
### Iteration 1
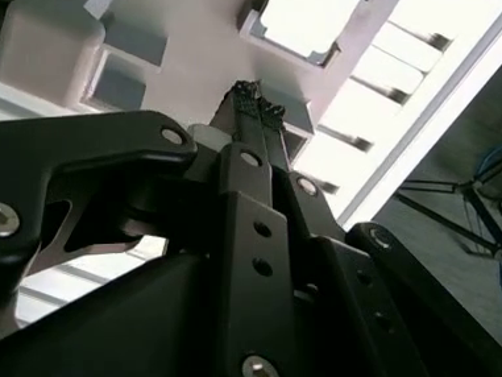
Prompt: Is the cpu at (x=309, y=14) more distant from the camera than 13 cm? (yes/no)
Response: yes


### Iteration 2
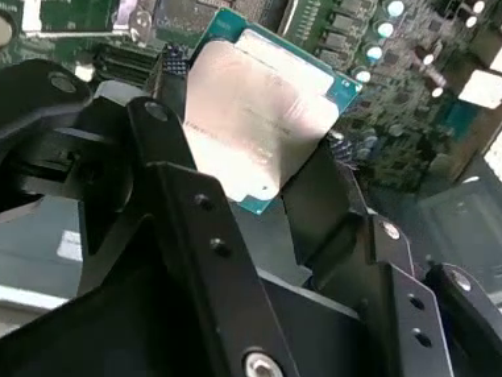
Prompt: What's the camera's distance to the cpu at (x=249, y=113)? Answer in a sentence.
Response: I'd estimate 14.5 cm.


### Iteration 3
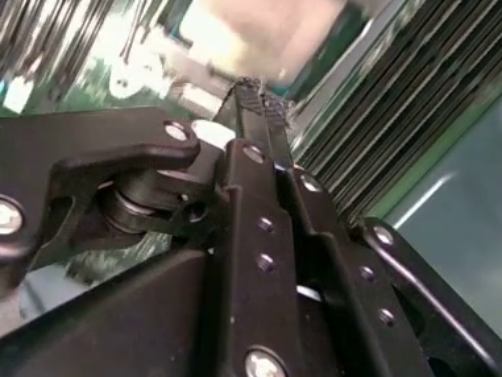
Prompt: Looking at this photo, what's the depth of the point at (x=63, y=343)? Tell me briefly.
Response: Somewhere near 6.1 cm.

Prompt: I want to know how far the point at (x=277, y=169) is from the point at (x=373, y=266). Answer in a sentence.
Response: That's roughly 3.9 cm.

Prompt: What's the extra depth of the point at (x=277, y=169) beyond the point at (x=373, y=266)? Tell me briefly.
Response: Something like 2.9 cm.

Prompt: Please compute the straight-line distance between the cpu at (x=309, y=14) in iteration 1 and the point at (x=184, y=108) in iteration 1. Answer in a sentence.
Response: I get 9.7 cm.

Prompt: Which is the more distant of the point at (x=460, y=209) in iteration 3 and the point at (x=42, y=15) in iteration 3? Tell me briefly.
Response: Looks like the point at (x=460, y=209) in iteration 3.

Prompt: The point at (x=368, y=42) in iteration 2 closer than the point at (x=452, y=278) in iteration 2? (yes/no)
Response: no

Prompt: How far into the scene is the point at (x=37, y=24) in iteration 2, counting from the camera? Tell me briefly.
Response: Roughly 23.3 cm.

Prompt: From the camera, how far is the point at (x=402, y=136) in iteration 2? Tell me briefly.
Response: Roughly 32.9 cm from the viewpoint.

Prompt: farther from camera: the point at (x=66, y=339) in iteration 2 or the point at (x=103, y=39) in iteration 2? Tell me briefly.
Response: Looks like the point at (x=103, y=39) in iteration 2.

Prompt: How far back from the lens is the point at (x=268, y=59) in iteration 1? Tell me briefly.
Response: Somewhere near 30.9 cm.

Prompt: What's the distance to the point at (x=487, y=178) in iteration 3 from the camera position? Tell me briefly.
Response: Around 18.5 cm.

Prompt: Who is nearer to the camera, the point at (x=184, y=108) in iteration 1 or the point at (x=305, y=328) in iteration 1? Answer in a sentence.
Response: It looks like the point at (x=305, y=328) in iteration 1 is nearer.

